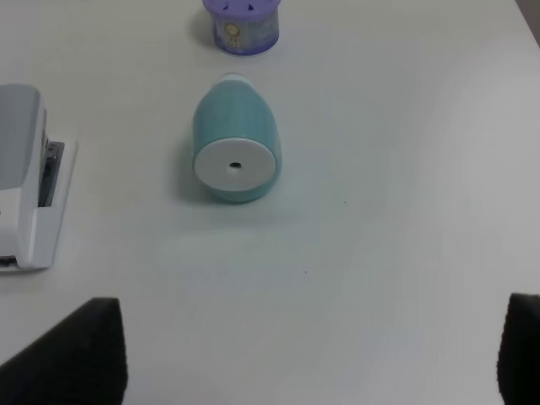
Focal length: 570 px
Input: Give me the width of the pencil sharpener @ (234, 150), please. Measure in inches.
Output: Approximately 2.4 inches.
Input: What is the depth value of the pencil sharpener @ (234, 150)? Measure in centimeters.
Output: Approximately 39.4 centimeters.
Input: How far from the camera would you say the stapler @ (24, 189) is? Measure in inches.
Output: Approximately 15.5 inches.
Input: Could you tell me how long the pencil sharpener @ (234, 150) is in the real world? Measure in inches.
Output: Approximately 4.0 inches.
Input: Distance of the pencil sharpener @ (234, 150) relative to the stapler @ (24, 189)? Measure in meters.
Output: Approximately 0.147 meters.
